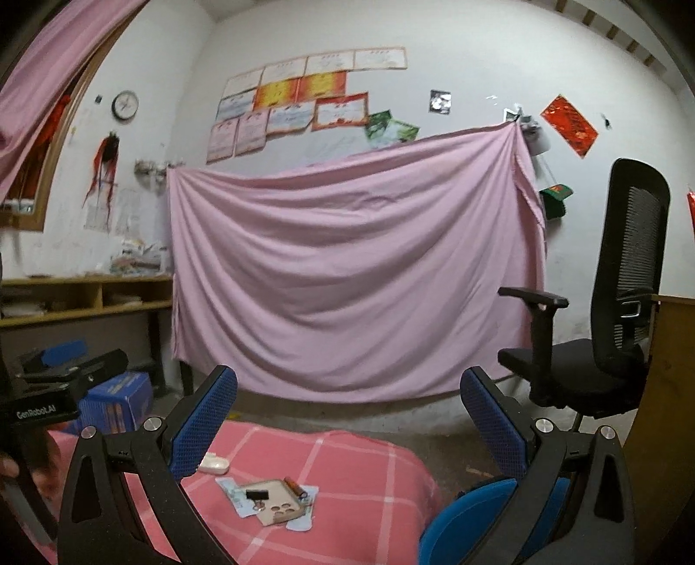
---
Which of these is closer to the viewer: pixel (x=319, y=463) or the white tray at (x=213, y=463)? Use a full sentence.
Comparing how far pixel (x=319, y=463) and the white tray at (x=213, y=463) are from the camera, the nearer is the white tray at (x=213, y=463).
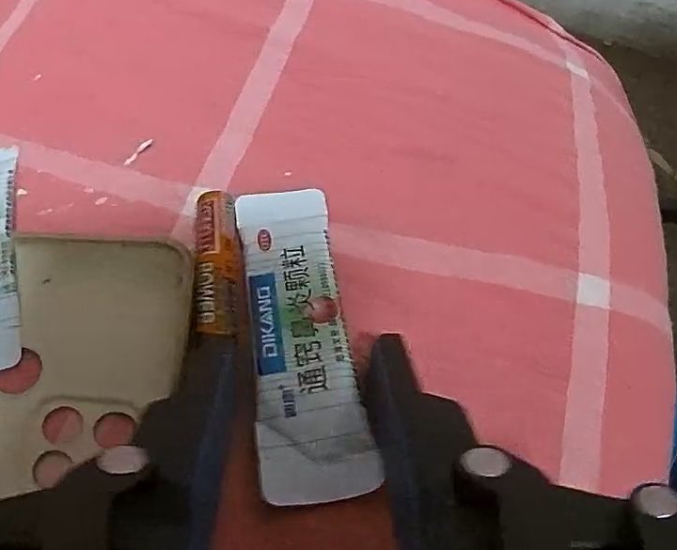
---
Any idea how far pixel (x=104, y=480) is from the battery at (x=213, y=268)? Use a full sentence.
A string stretched from pixel (x=104, y=480) to the battery at (x=213, y=268) would measure 65 millimetres.
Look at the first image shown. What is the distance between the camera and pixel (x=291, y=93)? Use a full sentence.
Looking through the camera, pixel (x=291, y=93) is about 1113 millimetres away.
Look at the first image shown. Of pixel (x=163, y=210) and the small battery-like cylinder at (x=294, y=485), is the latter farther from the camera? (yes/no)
no
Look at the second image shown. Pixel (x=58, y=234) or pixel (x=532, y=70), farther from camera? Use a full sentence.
Given pixel (x=58, y=234) and pixel (x=532, y=70), the farther one from the lens is pixel (x=532, y=70).
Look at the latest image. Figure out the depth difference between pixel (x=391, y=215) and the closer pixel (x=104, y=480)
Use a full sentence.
Along the optical axis, pixel (x=391, y=215) is offset behind pixel (x=104, y=480) by 71 millimetres.
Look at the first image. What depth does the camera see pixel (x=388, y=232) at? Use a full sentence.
Pixel (x=388, y=232) lies at roughly 999 millimetres from the camera.
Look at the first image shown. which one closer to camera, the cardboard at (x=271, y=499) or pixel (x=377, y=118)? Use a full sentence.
The cardboard at (x=271, y=499) and pixel (x=377, y=118) differ in depth, and the closer of them is the cardboard at (x=271, y=499).
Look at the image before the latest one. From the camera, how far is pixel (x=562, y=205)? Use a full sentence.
Pixel (x=562, y=205) is at a depth of 804 millimetres.
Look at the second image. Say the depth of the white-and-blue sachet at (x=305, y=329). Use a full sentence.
The camera is separated from the white-and-blue sachet at (x=305, y=329) by 125 millimetres.
